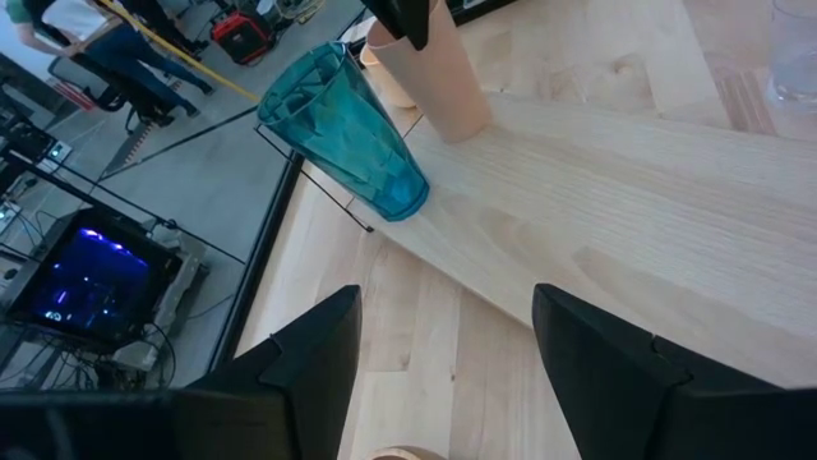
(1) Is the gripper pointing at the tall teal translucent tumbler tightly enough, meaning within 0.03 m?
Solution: no
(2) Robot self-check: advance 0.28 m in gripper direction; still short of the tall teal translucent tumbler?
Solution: no
